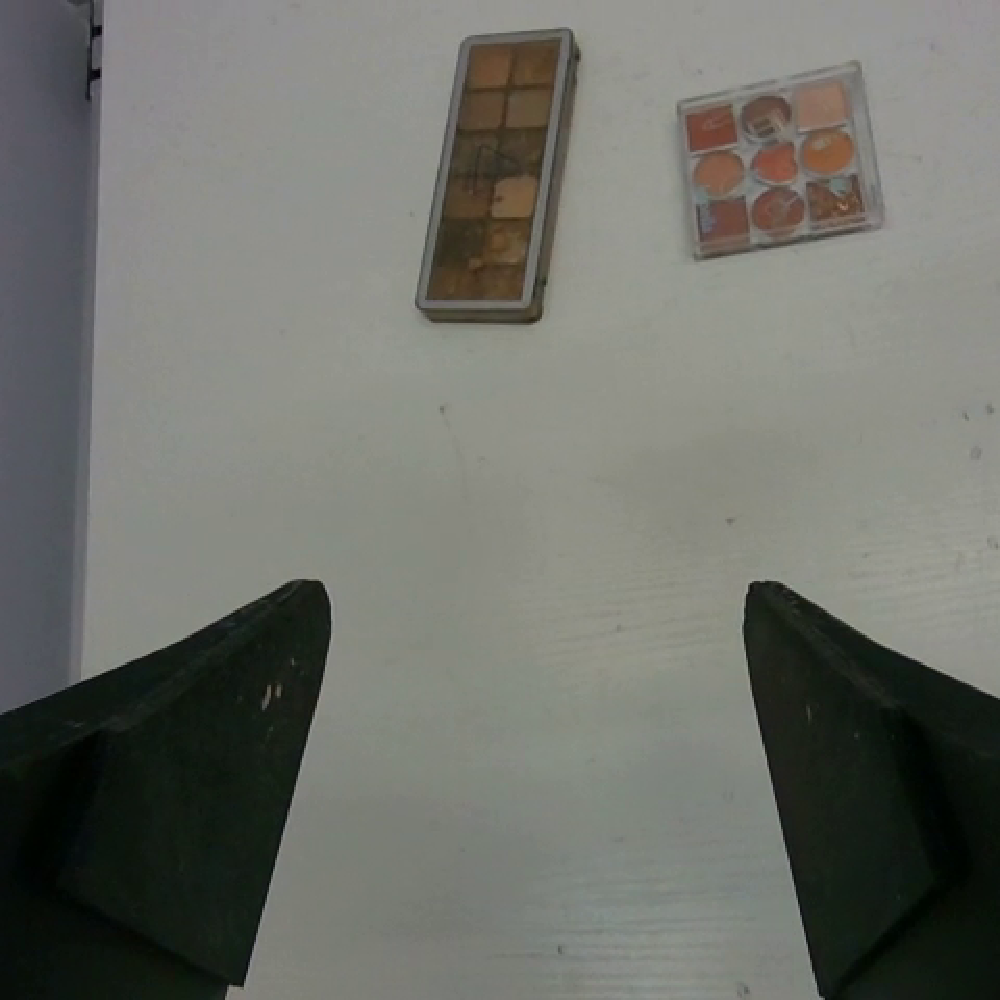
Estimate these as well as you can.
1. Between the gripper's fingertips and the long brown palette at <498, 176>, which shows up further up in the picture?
The long brown palette at <498, 176>.
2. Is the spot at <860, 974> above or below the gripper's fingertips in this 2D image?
Below.
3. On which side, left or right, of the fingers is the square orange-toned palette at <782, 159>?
Right.
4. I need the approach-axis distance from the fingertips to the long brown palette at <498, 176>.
~23.7 cm.
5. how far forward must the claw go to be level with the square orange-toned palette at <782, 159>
~21.6 cm.
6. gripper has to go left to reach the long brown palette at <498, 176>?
Yes.
